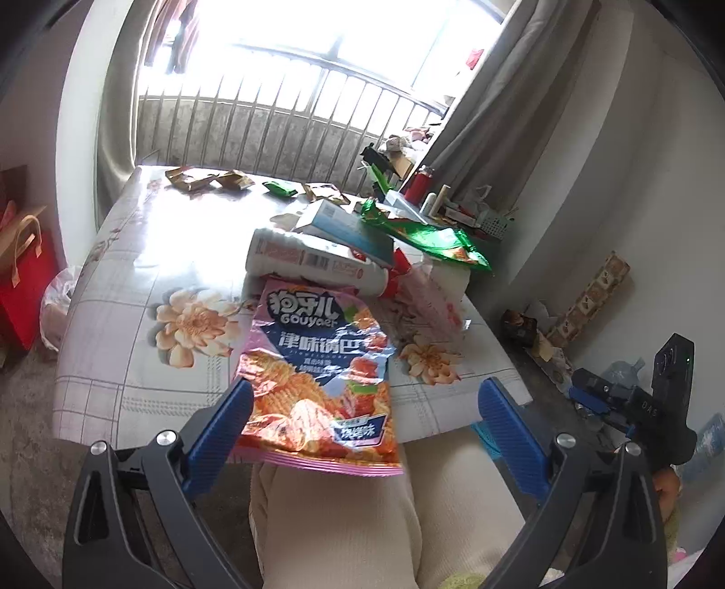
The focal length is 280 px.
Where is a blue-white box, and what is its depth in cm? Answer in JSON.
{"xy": [349, 226], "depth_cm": 39.2}
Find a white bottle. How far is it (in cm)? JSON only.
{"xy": [313, 260], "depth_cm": 32.1}
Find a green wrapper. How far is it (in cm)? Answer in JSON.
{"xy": [434, 239], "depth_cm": 48.5}
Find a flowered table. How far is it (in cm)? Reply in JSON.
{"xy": [135, 281], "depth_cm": 24.8}
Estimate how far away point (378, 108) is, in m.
1.806
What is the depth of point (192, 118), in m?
1.410
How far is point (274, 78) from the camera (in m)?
1.422
